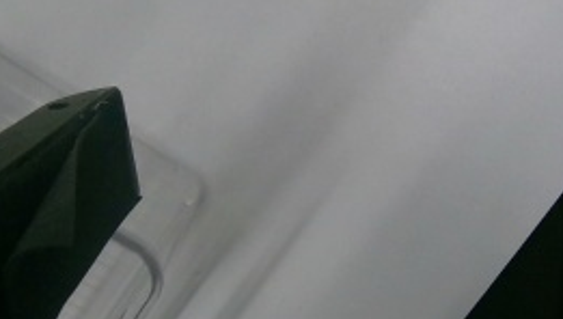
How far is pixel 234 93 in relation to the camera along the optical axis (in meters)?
0.184

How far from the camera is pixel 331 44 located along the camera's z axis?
180 millimetres

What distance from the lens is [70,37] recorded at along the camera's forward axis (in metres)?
0.178

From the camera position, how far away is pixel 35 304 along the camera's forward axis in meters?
0.069

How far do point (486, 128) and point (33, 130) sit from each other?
0.549ft

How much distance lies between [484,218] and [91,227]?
167mm

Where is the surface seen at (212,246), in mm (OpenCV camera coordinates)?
(-27, 35, 198)

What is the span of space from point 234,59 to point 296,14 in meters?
0.029

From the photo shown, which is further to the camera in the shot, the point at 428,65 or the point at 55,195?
the point at 428,65

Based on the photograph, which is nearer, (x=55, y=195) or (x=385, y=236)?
(x=55, y=195)

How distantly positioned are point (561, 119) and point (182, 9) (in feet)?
0.532

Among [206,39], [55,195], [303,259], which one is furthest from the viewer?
[303,259]

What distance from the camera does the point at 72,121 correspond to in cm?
7.6

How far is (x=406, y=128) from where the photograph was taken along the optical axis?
188mm

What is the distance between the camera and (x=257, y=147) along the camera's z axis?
0.619 ft

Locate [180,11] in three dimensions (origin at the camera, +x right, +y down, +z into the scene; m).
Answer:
(-0.037, -0.055, 0.176)

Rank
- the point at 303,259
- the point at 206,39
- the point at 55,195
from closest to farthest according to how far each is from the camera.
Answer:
1. the point at 55,195
2. the point at 206,39
3. the point at 303,259

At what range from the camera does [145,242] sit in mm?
196

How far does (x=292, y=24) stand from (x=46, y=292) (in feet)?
0.435

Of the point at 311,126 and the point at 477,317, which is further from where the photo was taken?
the point at 477,317

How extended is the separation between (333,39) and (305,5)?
17mm

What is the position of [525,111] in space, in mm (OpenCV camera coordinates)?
(103, -20, 186)

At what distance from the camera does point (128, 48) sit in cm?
17.9
